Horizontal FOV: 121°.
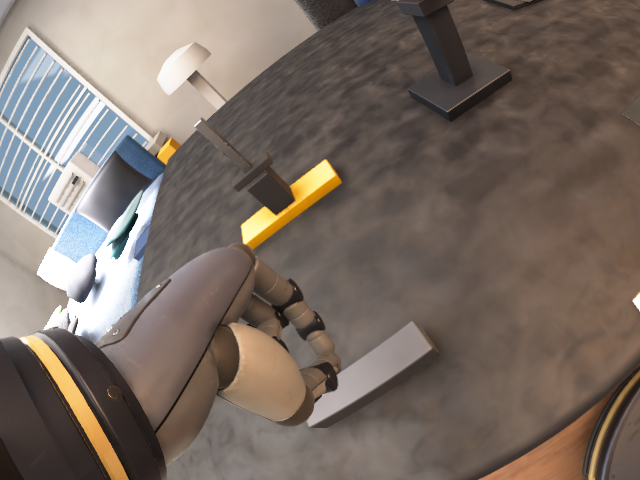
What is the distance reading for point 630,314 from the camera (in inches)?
5.34

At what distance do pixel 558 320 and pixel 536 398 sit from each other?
6.0cm

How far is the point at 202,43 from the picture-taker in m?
1.853

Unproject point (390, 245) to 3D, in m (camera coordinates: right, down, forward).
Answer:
(0.071, 0.006, 0.300)

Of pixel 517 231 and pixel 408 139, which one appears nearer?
pixel 517 231

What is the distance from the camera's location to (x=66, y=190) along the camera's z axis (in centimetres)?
198.5

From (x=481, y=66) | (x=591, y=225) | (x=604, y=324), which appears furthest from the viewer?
(x=481, y=66)

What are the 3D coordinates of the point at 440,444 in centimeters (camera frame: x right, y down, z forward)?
(9.0, 15.2, 17.8)

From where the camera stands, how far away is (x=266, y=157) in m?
0.352

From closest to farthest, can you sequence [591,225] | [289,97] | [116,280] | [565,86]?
[591,225]
[565,86]
[289,97]
[116,280]

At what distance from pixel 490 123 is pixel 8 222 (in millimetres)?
4049

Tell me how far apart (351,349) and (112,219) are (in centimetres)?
213.5

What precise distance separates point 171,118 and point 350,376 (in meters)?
2.577

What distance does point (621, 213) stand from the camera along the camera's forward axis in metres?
0.169

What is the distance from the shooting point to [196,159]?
2.715 feet

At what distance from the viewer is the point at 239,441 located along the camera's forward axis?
10.66 inches

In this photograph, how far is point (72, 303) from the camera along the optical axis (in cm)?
207.2

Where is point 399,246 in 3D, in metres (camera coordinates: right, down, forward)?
(0.079, 0.006, 0.293)

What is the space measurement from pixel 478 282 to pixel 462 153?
155 mm

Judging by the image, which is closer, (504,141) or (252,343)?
(252,343)

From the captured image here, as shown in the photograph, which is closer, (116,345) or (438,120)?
(116,345)

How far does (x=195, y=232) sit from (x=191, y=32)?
2079mm

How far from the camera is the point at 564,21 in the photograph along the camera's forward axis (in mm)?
300
